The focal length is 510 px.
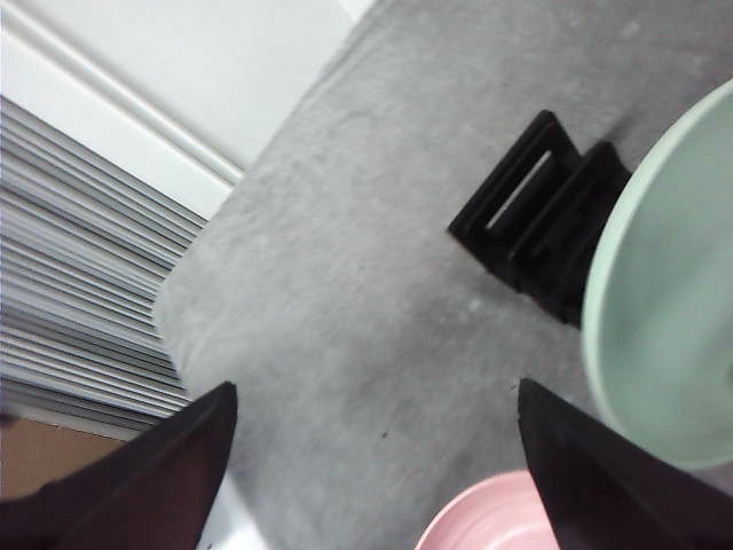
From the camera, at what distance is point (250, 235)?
0.714 m

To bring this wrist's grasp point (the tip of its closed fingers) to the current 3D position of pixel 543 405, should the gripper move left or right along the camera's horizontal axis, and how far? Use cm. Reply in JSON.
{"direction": "right", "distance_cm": 3.3}

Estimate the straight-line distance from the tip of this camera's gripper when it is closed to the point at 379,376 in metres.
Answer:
0.363

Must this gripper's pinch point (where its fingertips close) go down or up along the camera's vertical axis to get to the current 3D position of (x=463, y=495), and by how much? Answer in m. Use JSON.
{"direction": "down", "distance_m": 0.120}

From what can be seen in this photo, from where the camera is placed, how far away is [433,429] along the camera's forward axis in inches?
16.74

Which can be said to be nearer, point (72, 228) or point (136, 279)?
point (72, 228)

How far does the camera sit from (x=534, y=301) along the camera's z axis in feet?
1.374

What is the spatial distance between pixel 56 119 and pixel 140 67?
0.232m

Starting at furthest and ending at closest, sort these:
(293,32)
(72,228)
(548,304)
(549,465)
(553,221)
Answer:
(293,32)
(72,228)
(548,304)
(553,221)
(549,465)

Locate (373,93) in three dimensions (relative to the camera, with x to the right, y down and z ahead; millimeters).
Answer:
(-2, -237, 681)

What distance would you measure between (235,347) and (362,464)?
0.250 metres

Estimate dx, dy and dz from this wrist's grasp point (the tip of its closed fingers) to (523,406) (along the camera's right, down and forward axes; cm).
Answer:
(3.3, 0.1, -0.6)

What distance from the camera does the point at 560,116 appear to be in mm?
482

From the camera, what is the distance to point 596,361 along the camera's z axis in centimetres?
22.0

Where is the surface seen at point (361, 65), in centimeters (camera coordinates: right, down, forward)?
(-2.0, -29.2, 72.7)

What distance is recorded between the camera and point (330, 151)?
684 millimetres

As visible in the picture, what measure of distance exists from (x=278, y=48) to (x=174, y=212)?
54.2cm

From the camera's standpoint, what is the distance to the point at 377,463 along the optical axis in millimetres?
443

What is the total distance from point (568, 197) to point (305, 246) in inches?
13.66

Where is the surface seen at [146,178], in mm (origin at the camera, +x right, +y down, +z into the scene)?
(-619, -257, 1399)

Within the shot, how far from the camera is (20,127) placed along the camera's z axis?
119.2cm

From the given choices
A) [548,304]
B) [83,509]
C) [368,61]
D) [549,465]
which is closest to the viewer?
[83,509]

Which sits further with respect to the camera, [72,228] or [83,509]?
[72,228]

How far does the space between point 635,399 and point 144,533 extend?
22.9cm

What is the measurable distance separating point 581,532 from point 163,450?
0.245ft

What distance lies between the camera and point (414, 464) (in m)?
0.423

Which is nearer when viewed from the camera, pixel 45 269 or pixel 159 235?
pixel 45 269
